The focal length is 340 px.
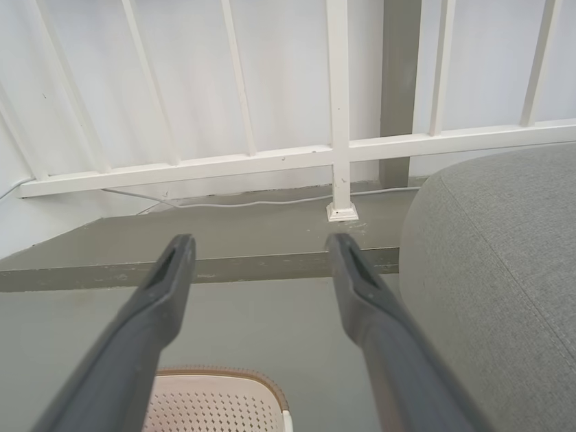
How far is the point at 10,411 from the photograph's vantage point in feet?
1.810

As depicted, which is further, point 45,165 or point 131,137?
point 131,137

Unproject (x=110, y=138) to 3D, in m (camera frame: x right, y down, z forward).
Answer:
(-0.553, -0.242, 0.995)

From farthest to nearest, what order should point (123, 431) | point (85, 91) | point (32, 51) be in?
1. point (85, 91)
2. point (32, 51)
3. point (123, 431)

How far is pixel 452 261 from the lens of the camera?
38.8cm

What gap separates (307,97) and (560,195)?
0.701m

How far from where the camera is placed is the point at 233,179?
3.500 ft

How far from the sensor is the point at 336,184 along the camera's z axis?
31.95 inches

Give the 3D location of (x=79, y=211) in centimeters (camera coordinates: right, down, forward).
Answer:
(-63.0, -1.2, 95.7)

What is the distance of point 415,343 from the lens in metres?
0.075

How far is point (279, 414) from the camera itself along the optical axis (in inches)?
16.12

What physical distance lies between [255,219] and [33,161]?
23.49 inches

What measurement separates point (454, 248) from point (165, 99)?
2.800ft

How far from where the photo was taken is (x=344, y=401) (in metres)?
0.539

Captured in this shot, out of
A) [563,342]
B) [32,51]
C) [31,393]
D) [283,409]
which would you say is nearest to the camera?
[563,342]

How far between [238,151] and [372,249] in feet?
1.665

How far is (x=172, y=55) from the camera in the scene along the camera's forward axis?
88.8cm

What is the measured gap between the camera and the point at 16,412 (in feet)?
1.800

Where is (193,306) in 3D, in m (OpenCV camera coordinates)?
(-0.211, 0.203, 0.733)

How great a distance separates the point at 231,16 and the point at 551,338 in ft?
2.198

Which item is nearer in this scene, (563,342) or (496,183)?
(563,342)

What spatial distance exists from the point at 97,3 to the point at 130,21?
31.4 cm

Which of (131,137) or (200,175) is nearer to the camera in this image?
(200,175)
